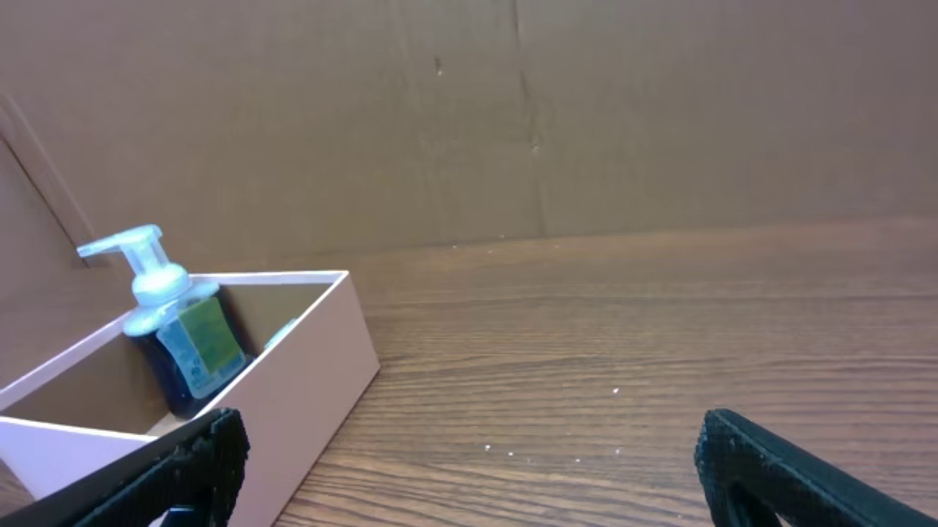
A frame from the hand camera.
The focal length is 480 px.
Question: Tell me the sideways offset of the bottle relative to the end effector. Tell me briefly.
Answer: For the bottle: 24.7 cm to the left.

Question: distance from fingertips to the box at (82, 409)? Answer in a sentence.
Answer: The box is 41.6 cm away.

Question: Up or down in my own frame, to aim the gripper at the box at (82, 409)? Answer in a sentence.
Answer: Move down.

